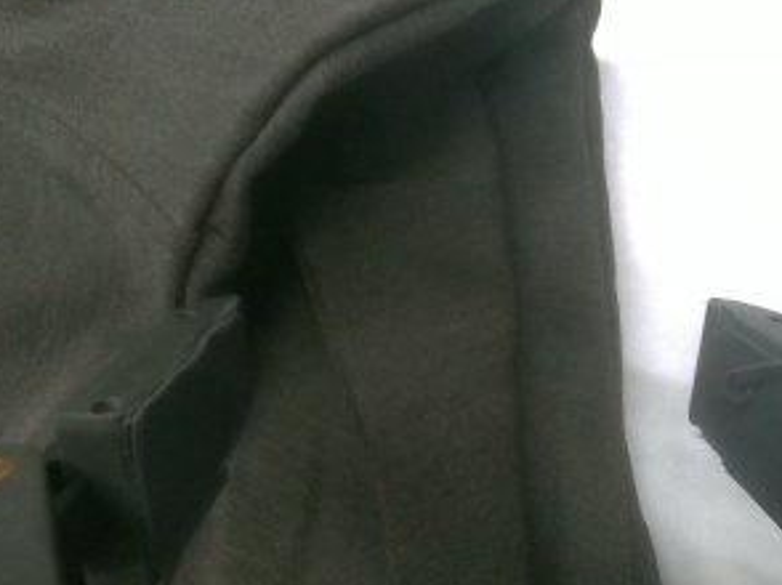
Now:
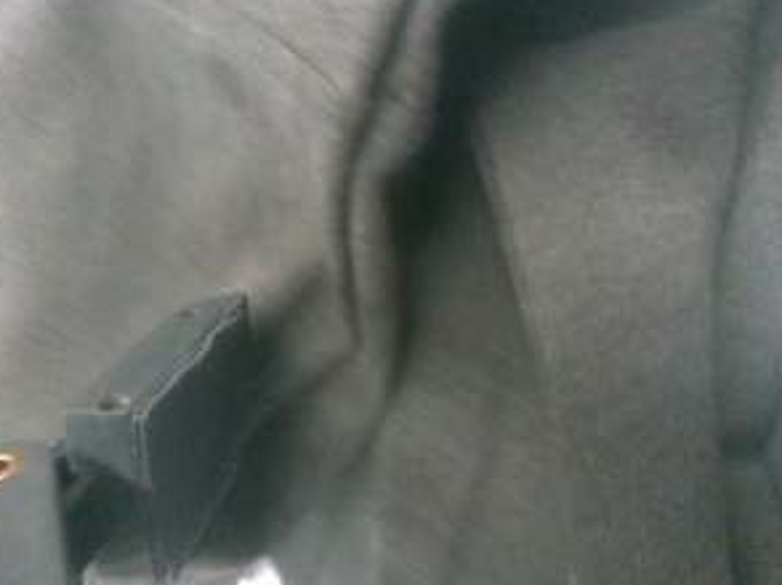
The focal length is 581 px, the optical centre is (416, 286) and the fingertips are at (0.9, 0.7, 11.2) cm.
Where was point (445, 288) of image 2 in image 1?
[274, 374]
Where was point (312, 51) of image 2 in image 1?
[154, 192]
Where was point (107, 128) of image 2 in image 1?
out of view
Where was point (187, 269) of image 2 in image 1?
[18, 349]
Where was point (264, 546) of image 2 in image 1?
out of view
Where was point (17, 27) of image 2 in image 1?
out of view
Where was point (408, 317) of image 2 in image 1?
[243, 396]
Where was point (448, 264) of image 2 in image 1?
[275, 354]
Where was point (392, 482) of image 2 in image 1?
[230, 542]
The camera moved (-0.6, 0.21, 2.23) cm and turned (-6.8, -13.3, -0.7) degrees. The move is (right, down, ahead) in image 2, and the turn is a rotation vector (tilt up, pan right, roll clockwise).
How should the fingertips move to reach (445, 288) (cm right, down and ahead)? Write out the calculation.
In image 1: (274, 374)
Lens distortion: small
With the camera's turn undone = (274, 374) rotated by (6.8, 13.3, 0.7) degrees = (412, 302)
Shift in x = 412 - 445 = -33 px
Pixels from centre = 412 - 416 = -4 px
Depth = (focal length * move right - pixels from centre * move ahead) / shift = (581 * (-0.6) - (-4) * 2.23) / (-33) = (-348.6 - (-8.92)) / (-33) = -339.68 / (-33) = 10.3 cm
Right of the camera = (x - centre x) * depth / focal length = (445 - 416) * 10.3 / 581 = 0.5 cm
Down from the camera = (y - centre y) * depth / focal length = (288 - 286) * 10.3 / 581 = 0.0 cm
From the fingertips = (right, down, depth) - fingertips = (0.5, 0.0, 10.3) - (0.9, 0.7, 11.2) = (-0.4, -0.7, -0.9) cm
Would closing now pinch that exact spot? yes
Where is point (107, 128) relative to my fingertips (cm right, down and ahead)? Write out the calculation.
In image 1: out of view, so can't triangulate
Estimated depth: about 14.5 cm
Right of the camera = (x - centre x) * depth / focal length = (107 - 416) * 14.5 / 581 = -7.7 cm
Down from the camera = (y - centre y) * depth / focal length = (128 - 286) * 14.5 / 581 = -3.9 cm
From the fingertips = (right, down, depth) - fingertips = (-7.7, -3.9, 14.5) - (0.9, 0.7, 11.2) = (-8.6, -4.6, 3.3) cm
Would closing now pinch that exact spot? no
